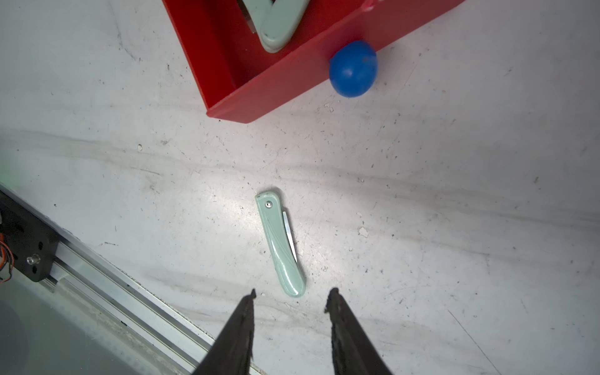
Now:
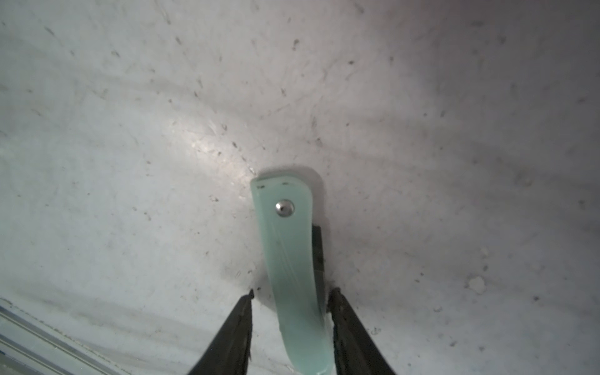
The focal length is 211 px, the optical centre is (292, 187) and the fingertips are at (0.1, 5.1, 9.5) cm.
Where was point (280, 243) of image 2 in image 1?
[269, 220]
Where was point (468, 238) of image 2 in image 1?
[350, 209]
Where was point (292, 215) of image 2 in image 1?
[272, 207]
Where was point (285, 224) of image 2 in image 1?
[270, 211]
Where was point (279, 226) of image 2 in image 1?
[267, 212]
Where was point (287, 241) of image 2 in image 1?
[272, 219]
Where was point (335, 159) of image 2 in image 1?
[287, 183]
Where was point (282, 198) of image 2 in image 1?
[267, 200]
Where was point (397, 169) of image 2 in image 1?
[311, 183]
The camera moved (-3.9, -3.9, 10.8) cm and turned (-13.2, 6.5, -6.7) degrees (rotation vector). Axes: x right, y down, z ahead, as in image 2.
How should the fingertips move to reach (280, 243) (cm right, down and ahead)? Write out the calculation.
In image 1: (269, 220)
Lens distortion: small
Without the rotation = (269, 220) rotated by (13.2, -6.5, 6.7) degrees = (244, 167)
Parallax in y = 167 - 243 = -76 px
Pixels from centre = 167 - 187 = -20 px
Depth = (focal length · move down - pixels from centre · move ahead) / parallax = (211 · (-3.9) - (-20) · 10.8) / (-76) = (-822.9 - (-216)) / (-76) = -606.9 / (-76) = 8.0 cm
Right of the camera = (x - centre x) · depth / focal length = (280 - 292) · 8.0 / 211 = -0.5 cm
Down from the camera = (y - centre y) · depth / focal length = (243 - 187) · 8.0 / 211 = 2.1 cm
From the fingertips = (right, down, depth) - fingertips = (-0.5, 2.1, 8.0) - (0.1, 5.1, 9.5) = (-0.6, -3.0, -1.5) cm
If I closed now, would that point be between the fingertips? no
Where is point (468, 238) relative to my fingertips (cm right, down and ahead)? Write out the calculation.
In image 1: (350, 209)
Lens distortion: small
Without the rotation = (350, 209) rotated by (13.2, -6.5, 6.7) degrees = (325, 165)
Parallax in x = 325 - 468 = -143 px
Pixels from centre = 325 - 292 = 33 px
Depth = (focal length · move right - pixels from centre · move ahead) / parallax = (211 · (-3.9) - 33 · 10.8) / (-143) = (-822.9 - 356.4) / (-143) = -1179.3 / (-143) = 8.2 cm
Right of the camera = (x - centre x) · depth / focal length = (468 - 292) · 8.2 / 211 = 6.8 cm
Down from the camera = (y - centre y) · depth / focal length = (238 - 187) · 8.2 / 211 = 2.0 cm
From the fingertips = (right, down, depth) - fingertips = (6.8, 2.0, 8.2) - (0.1, 5.1, 9.5) = (6.7, -3.1, -1.3) cm
If I closed now, would that point be between the fingertips? no
